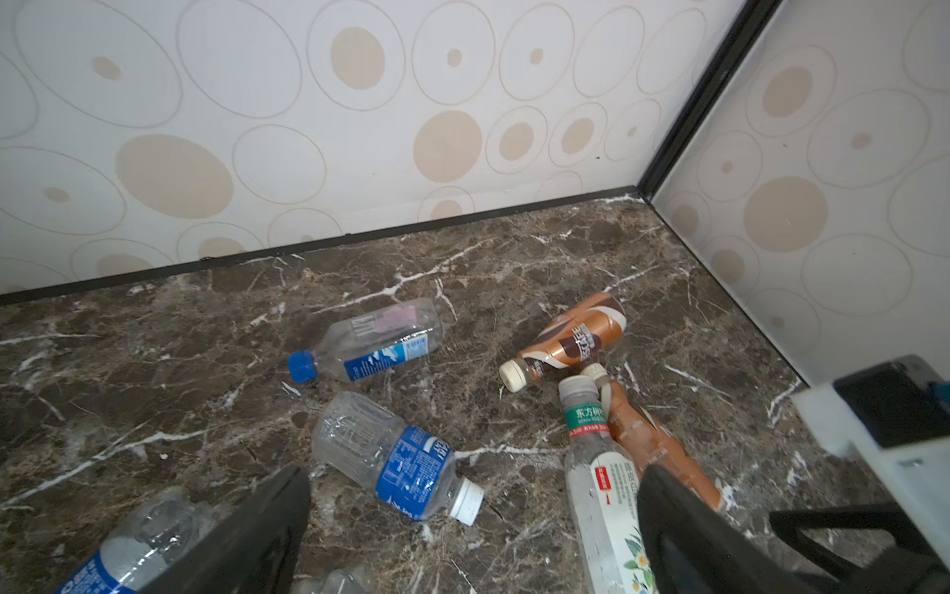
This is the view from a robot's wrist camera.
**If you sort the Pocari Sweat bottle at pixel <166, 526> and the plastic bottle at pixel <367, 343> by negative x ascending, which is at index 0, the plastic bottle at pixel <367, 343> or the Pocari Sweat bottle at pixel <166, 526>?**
the plastic bottle

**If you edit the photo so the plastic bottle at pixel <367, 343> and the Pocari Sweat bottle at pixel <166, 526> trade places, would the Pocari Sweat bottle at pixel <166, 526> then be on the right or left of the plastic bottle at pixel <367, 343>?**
right

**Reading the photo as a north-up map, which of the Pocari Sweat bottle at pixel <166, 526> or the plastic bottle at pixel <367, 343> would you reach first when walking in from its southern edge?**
the Pocari Sweat bottle

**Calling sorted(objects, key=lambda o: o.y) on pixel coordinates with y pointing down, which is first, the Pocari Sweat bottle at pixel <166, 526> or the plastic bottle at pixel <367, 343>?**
the plastic bottle

